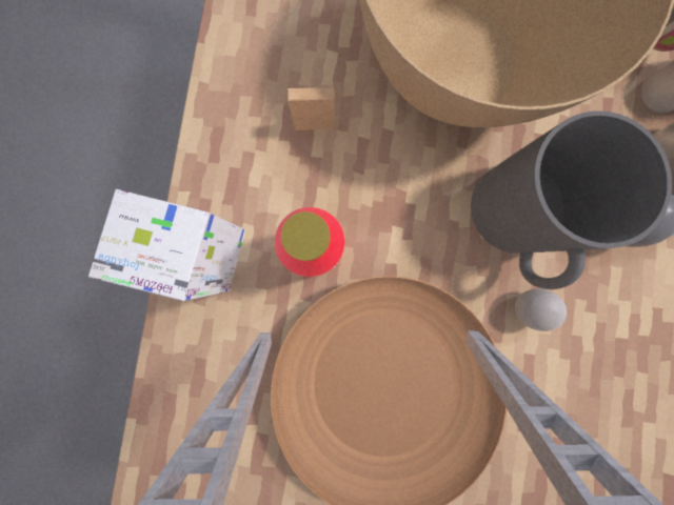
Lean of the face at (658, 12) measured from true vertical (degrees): 6
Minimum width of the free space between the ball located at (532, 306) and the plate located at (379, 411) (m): 0.039
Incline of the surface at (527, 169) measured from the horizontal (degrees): 89
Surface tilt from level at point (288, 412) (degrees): 35
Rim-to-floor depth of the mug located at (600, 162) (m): 0.086
